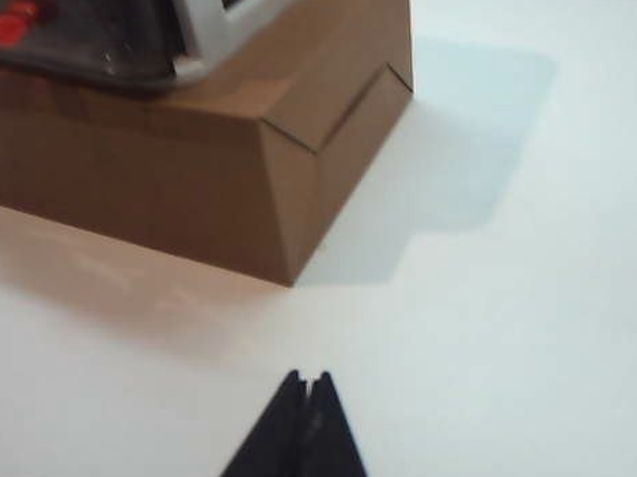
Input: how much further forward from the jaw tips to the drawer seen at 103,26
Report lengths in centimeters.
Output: 15.7 centimeters.
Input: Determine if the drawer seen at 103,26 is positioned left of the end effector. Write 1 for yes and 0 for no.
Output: 1
